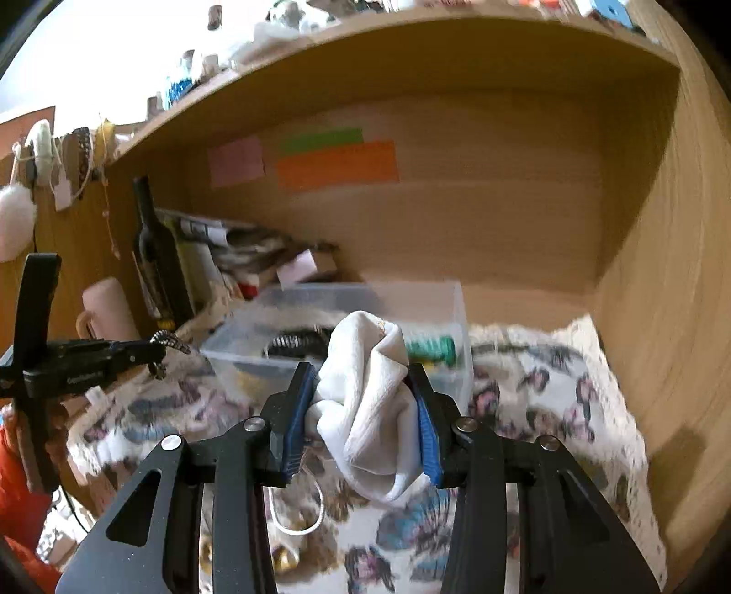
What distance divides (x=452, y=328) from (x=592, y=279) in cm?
25.2

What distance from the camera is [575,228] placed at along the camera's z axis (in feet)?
1.005

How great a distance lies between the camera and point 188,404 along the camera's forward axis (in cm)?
27.6

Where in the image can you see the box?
[452, 320]

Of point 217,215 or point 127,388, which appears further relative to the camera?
point 217,215

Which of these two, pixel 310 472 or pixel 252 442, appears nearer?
pixel 252 442

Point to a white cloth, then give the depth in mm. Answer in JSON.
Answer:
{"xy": [370, 411], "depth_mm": 83}

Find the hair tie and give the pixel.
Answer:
(172, 341)

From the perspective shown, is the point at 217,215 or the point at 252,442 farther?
the point at 217,215

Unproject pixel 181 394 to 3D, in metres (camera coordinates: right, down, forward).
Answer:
(-0.220, 0.112, 0.289)

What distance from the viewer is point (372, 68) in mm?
210

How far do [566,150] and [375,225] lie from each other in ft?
1.038

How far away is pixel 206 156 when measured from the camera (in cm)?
46.8

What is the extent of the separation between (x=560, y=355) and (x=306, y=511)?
311mm

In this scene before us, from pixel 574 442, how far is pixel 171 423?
40.3 cm

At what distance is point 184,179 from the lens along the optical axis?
0.503 m

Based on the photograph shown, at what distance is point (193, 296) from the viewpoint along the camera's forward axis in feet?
1.466

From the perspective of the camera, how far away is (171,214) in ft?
1.284

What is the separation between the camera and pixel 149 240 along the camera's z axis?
0.331 meters

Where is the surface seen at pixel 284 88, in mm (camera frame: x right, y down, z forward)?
(-81, -237, 236)
